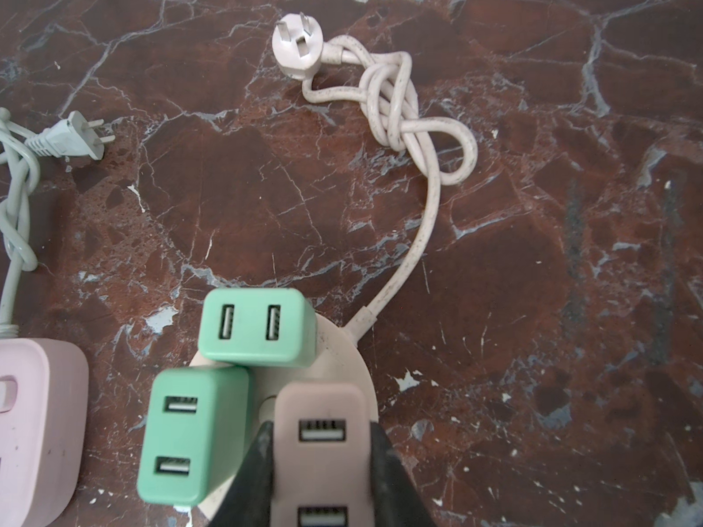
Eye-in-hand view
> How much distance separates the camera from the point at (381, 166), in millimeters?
212 mm
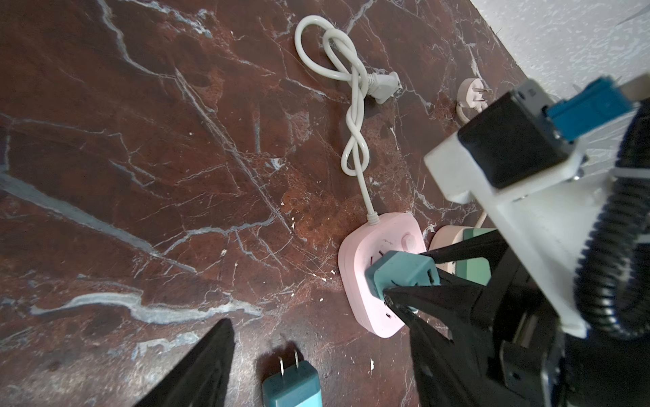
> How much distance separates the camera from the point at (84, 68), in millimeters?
137 mm
